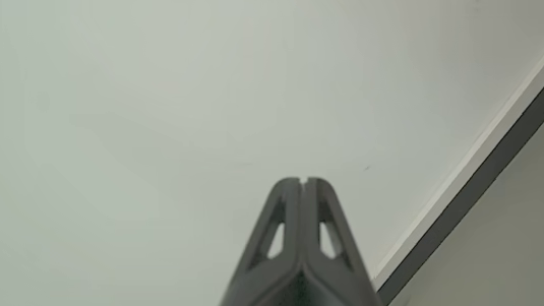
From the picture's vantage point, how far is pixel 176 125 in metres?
0.714

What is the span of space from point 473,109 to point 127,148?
0.504 m

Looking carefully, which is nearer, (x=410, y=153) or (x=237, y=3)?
(x=237, y=3)

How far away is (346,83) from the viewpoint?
2.233 feet

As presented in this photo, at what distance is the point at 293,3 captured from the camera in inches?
24.58

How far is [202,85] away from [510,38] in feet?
1.380

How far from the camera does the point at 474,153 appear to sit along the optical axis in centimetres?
73.2

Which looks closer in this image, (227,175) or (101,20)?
(101,20)

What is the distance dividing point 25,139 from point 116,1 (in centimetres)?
25.0

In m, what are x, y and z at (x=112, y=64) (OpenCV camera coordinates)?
(-0.208, -0.115, 0.667)

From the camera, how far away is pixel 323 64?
0.666 metres

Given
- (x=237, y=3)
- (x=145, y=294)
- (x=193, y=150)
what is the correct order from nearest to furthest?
1. (x=237, y=3)
2. (x=193, y=150)
3. (x=145, y=294)

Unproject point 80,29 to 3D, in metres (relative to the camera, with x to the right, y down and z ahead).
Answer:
(-0.239, -0.154, 0.643)

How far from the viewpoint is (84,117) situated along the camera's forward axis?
0.707 m

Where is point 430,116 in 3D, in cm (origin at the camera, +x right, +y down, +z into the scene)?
(23.0, -5.3, 70.9)

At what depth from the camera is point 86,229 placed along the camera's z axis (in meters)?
0.809

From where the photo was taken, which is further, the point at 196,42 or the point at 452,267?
the point at 452,267

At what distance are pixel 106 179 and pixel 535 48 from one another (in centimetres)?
64.3

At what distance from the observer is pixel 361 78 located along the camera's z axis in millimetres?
677

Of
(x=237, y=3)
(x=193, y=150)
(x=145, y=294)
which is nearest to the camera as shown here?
(x=237, y=3)

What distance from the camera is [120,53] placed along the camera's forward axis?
0.660 meters

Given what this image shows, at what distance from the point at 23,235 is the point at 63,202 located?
98 mm

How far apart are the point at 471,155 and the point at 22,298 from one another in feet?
2.599
